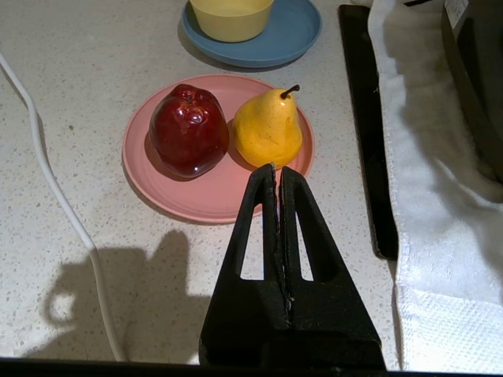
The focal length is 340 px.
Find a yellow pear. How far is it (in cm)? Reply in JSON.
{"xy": [268, 128], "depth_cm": 30.9}
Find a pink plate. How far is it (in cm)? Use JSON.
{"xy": [212, 193], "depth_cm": 33.7}
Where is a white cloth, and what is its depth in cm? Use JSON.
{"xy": [433, 173], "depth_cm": 37.2}
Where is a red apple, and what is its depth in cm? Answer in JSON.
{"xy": [189, 128], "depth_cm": 28.7}
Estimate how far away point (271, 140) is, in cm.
31.6
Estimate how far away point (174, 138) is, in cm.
29.2
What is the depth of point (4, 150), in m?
0.356
